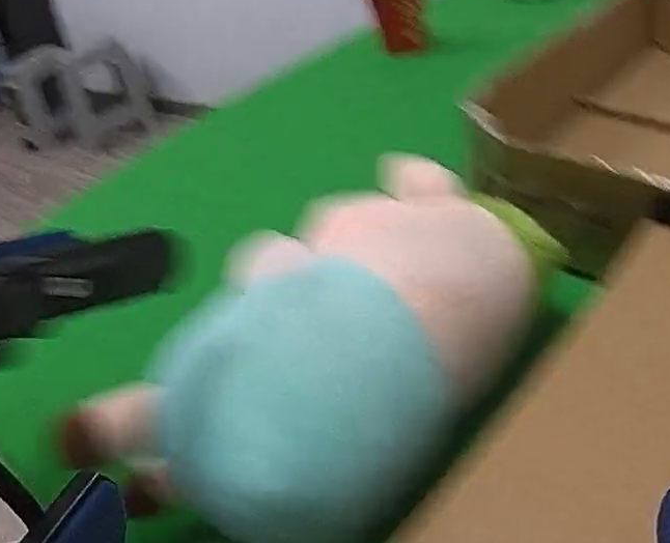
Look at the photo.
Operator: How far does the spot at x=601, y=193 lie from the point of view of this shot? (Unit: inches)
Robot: 11.3
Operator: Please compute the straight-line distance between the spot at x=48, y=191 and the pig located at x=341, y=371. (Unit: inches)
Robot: 100.8
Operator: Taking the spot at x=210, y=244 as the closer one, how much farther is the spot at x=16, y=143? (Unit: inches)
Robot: 103.0
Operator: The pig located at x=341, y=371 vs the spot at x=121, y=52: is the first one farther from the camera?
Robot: nope
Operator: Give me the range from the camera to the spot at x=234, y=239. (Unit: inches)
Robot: 18.9
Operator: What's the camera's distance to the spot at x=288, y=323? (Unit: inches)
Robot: 8.9
